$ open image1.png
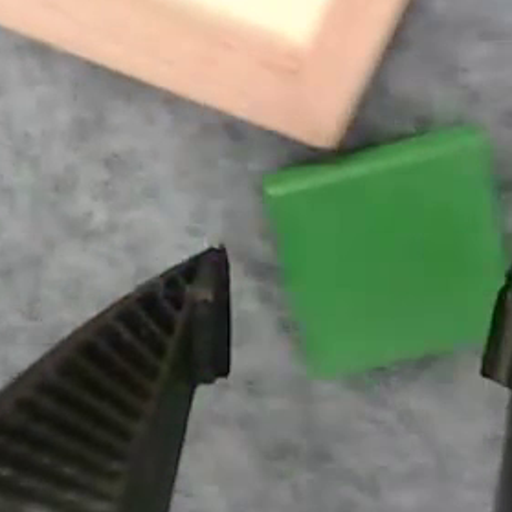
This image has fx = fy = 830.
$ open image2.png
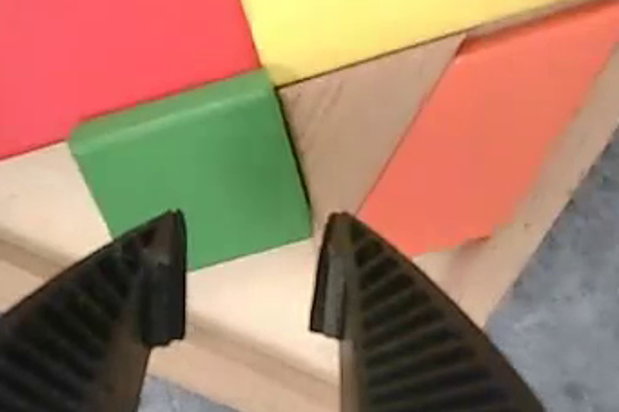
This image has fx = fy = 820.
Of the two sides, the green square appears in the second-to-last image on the right.
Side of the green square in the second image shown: left.
